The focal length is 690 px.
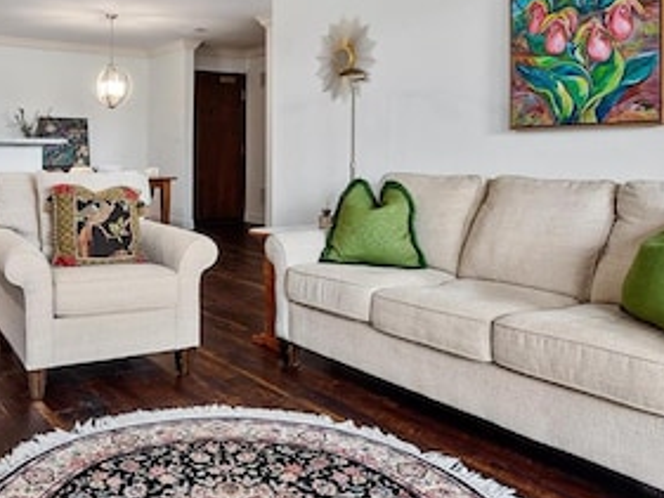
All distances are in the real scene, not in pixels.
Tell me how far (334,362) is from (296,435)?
2.99 feet

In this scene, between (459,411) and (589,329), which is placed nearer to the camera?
(589,329)

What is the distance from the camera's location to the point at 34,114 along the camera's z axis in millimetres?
7800

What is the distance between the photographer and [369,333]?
3.02 m

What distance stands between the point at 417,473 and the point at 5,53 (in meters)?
7.21

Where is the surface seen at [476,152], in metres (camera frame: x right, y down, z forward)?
(0.70, -0.52, 3.72)

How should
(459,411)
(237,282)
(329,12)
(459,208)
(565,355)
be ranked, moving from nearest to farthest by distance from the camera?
(565,355) < (459,411) < (459,208) < (329,12) < (237,282)

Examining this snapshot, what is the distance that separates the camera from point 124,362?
3.35m

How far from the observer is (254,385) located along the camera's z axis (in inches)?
123

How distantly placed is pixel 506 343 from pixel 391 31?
2.18 meters

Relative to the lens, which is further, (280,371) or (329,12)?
(329,12)

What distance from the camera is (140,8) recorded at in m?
6.16

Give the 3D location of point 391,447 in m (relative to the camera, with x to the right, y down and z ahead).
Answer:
(0.17, 0.67, 2.59)

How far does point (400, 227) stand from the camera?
132 inches

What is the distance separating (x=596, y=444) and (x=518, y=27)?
196 cm

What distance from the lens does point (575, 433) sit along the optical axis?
242 cm

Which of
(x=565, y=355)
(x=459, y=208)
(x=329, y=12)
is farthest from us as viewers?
(x=329, y=12)

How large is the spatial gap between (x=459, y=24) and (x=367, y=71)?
632 mm

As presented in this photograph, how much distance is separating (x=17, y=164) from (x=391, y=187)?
2.79 m

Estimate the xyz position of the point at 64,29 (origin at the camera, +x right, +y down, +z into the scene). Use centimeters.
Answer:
(-297, -245, 703)

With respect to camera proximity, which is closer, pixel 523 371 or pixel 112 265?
pixel 523 371

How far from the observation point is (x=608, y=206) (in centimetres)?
299

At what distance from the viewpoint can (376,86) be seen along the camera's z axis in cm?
412
